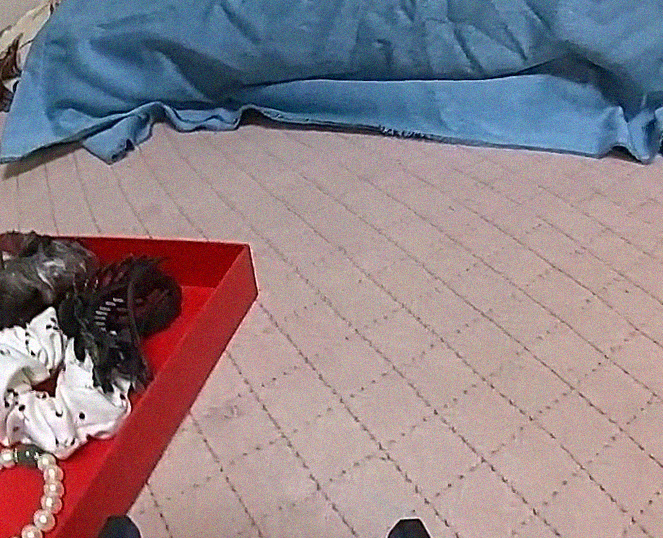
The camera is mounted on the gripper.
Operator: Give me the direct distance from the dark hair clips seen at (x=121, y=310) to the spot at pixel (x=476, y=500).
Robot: 19.5 cm.
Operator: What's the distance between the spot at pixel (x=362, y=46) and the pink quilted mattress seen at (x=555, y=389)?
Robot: 40.0 cm.
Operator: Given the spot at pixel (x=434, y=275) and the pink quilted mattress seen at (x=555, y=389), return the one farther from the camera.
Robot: The spot at pixel (x=434, y=275).
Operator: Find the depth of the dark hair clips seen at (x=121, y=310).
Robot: 28.3 cm.
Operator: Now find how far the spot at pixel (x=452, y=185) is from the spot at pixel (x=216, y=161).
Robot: 21.9 cm.
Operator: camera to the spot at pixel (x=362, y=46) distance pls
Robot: 54.6 cm.
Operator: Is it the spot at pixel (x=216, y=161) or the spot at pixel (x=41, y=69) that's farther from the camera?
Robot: The spot at pixel (x=41, y=69).
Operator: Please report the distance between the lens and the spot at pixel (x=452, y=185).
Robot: 44.2 cm.
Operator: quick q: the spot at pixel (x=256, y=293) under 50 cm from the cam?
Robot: Yes.
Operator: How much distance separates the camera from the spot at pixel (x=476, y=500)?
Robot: 22.2 cm.
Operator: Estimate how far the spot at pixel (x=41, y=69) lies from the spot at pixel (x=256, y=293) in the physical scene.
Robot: 52.6 cm.
